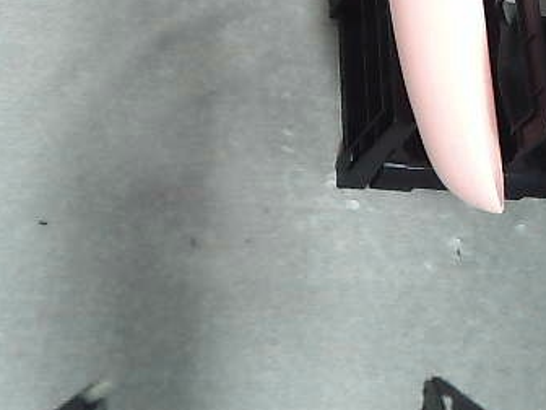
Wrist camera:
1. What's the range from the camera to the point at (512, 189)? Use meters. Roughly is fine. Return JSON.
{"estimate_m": 0.41}
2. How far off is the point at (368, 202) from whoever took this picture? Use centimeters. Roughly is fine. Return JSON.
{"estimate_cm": 40}
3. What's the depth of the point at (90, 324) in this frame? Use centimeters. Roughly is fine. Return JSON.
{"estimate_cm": 34}
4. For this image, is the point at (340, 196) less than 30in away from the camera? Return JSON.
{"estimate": true}
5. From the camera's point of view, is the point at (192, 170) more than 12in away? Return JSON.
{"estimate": true}
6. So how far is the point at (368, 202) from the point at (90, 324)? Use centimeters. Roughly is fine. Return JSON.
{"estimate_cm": 16}
